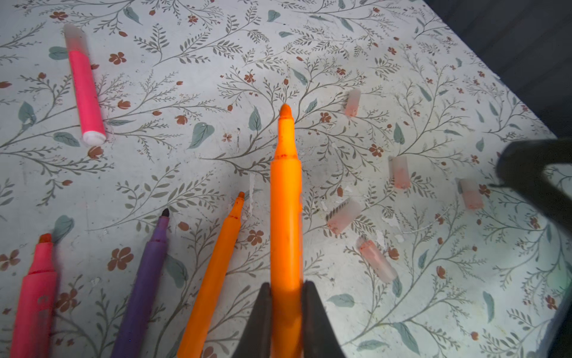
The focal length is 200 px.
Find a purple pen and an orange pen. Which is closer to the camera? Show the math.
Purple pen: at (140, 305), depth ≈ 13.9 cm
Orange pen: at (287, 277), depth ≈ 8.4 cm
Compare the depths: 8.4 < 13.9
Closer: orange pen
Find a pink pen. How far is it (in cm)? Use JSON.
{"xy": [84, 83], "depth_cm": 18.8}
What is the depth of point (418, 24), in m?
0.40
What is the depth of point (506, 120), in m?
0.35
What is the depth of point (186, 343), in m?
0.14
